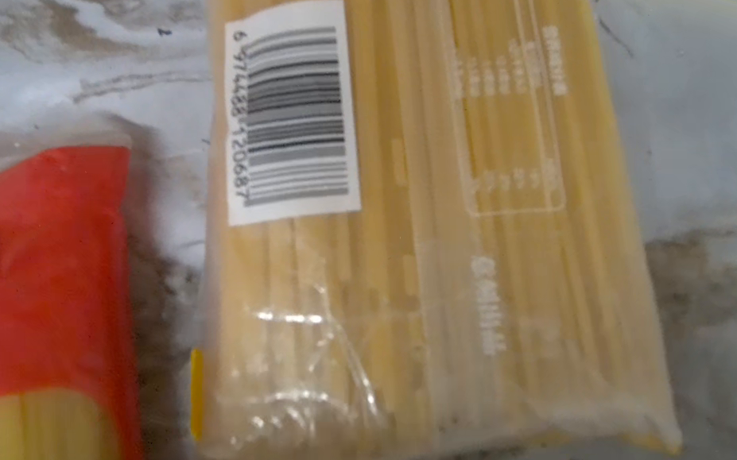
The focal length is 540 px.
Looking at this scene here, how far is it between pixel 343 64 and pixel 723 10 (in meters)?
0.108

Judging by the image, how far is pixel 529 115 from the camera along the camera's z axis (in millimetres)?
98

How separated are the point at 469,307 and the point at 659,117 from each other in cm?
7.6

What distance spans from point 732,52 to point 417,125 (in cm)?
9.5

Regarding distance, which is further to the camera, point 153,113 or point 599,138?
point 153,113

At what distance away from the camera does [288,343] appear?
8.8cm

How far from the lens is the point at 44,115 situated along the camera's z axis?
0.131 meters

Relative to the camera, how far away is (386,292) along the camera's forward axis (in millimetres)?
90

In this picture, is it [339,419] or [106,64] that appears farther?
[106,64]

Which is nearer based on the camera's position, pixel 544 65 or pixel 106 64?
pixel 544 65

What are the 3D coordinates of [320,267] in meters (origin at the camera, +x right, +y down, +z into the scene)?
(-0.008, 0.006, 0.090)

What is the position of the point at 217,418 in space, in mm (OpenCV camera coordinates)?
(-24, 28, 87)

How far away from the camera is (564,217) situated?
9.6cm

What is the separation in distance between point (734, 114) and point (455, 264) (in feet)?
0.292

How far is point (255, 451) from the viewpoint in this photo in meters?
0.087

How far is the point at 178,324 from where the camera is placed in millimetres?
118

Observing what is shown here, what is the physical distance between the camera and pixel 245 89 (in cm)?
9.4

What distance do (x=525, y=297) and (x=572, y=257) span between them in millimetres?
11

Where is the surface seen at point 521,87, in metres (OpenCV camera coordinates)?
(0.029, -0.025, 0.099)

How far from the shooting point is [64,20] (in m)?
0.137

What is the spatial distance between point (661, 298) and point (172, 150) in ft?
0.384
